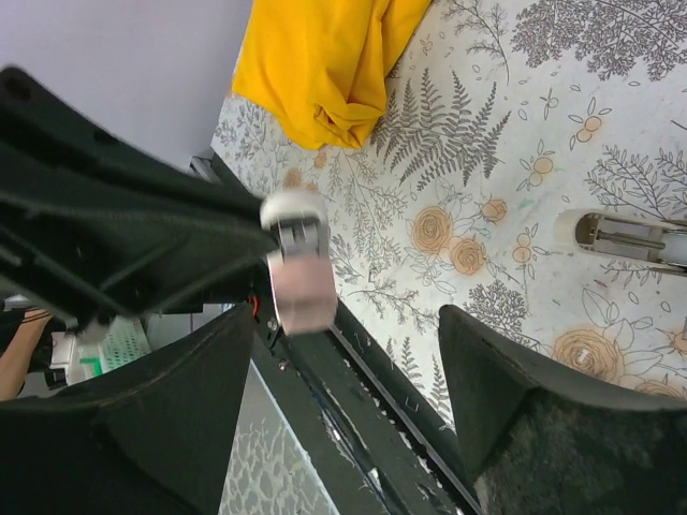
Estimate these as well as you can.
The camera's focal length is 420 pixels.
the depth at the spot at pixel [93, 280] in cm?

17.6 centimeters

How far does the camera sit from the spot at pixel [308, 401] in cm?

44.6 centimeters

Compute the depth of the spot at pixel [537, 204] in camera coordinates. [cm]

28.1 centimeters

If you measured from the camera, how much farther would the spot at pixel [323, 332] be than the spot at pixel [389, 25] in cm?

8.3 centimeters

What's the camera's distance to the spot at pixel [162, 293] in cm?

19.3 centimeters

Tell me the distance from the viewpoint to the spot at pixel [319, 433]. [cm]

43.0 centimeters

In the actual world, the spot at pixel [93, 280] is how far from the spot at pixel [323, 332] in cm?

28.4 centimeters

